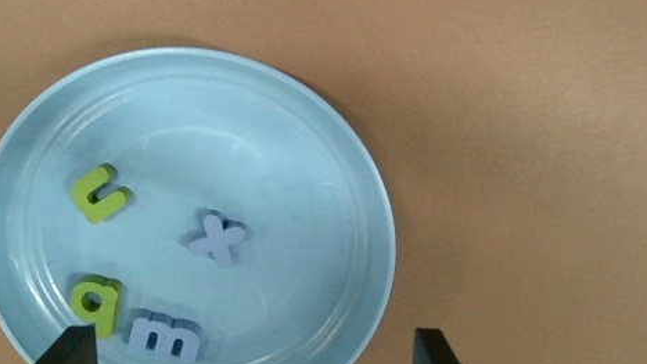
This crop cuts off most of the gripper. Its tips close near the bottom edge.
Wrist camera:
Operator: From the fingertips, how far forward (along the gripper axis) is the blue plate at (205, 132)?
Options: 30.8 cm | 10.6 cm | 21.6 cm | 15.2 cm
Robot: 10.6 cm
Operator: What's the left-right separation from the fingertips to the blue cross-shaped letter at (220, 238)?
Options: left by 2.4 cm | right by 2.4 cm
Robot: left by 2.4 cm
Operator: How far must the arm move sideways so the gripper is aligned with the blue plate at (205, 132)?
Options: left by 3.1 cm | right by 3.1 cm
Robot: left by 3.1 cm
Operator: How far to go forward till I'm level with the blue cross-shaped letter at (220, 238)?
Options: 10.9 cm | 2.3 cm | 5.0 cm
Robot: 10.9 cm
